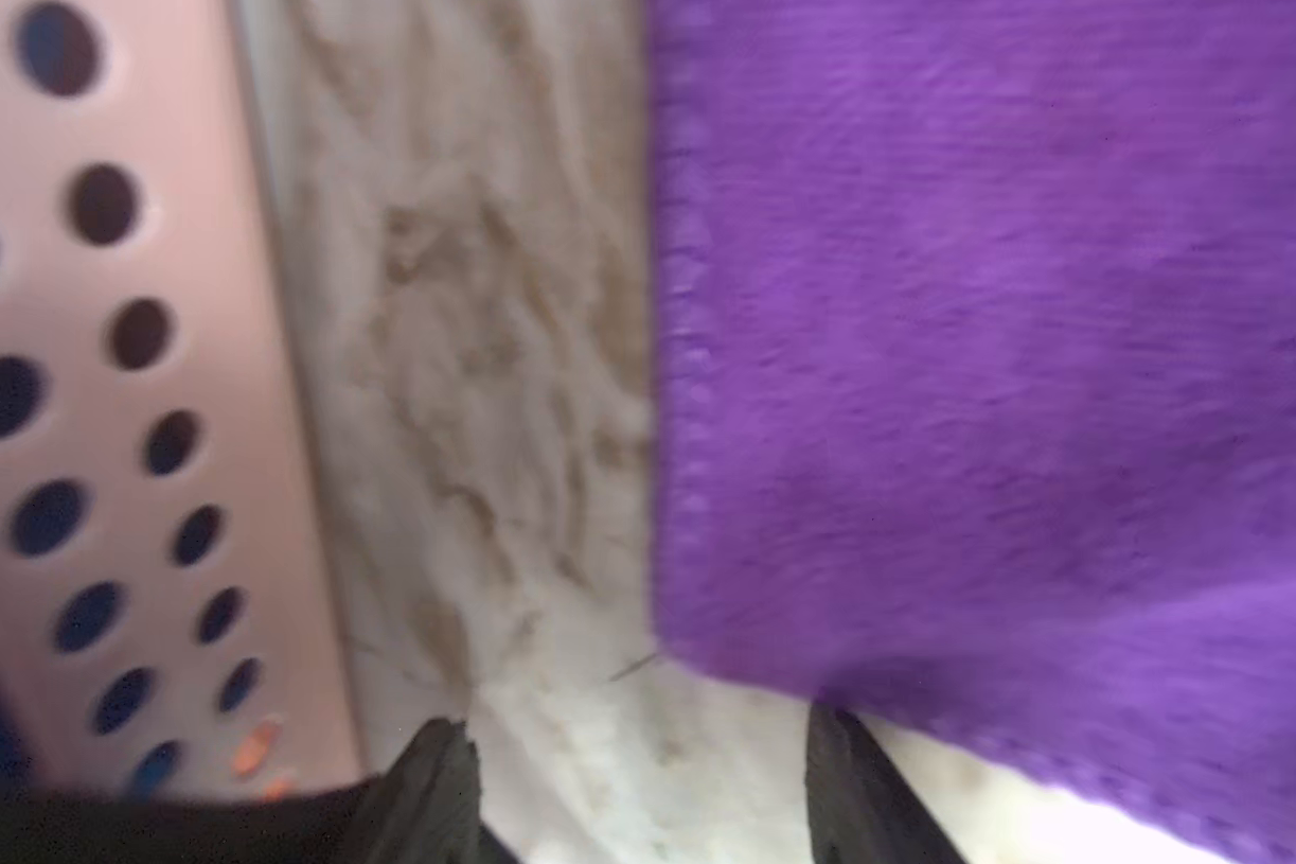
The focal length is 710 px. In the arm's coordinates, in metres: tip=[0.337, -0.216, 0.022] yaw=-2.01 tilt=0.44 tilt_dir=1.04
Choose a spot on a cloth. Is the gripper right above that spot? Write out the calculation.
Cloth: pixel (1161, 10)
Where the gripper would land: (671, 696)
Error right in the picture ≈ 0.038 m
Error up in the picture ≈ 0.084 m
Picture right, in the arm's axes = (cos(yaw), sin(yaw)) = (cos(-2.01), sin(-2.01)) = (-0.425, -0.905)
Picture up, in the arm's axes = (-sin(yaw), cos(yaw)) = (0.905, -0.425)
Move = error right × picture right + error up × picture up = 0.038 × (-0.425, -0.905) + 0.084 × (0.905, -0.425) = (0.060, -0.070) m
Target = tip + move = (0.337, -0.216) + (0.060, -0.070) = (0.397, -0.286) m
Length of the move = √(0.060² + (-0.070)²) = 0.092 m
Lined up (within 0.02 m)? 0.092 ≥ 0.02, so no
